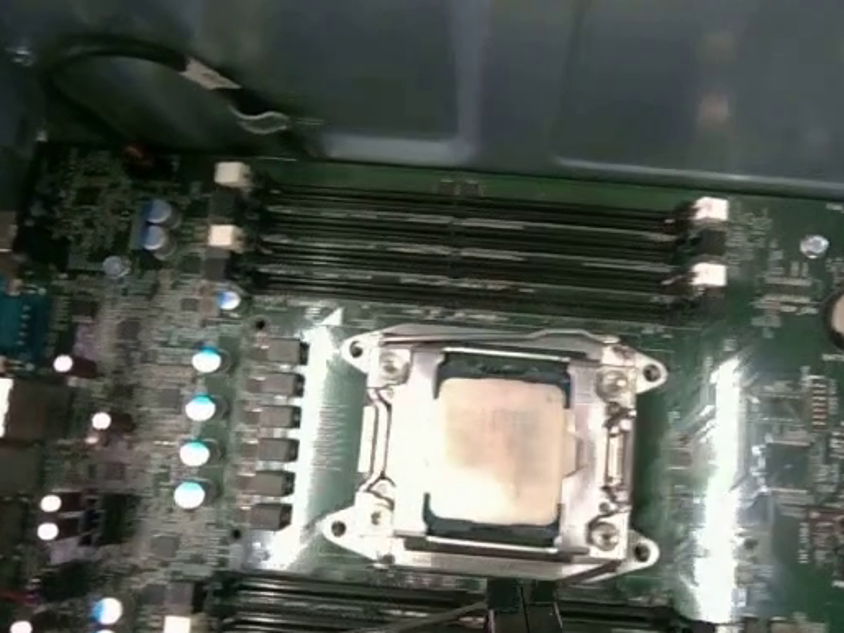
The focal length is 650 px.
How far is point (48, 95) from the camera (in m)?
0.17
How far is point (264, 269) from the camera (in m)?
0.21
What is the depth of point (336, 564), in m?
0.20
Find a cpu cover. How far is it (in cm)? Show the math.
Location: (617, 437)
Opposite edges: (480, 575), (491, 332)
Apparent span = sqrt((491 - 480)^2 + (575 - 332)^2) = 243 px
Actual span ≈ 7.5 cm
Depth = focal length * actual span / apparent span = 650 * 7.5 / 243 = 20.1 cm
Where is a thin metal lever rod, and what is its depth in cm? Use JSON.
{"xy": [402, 628], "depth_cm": 19.6}
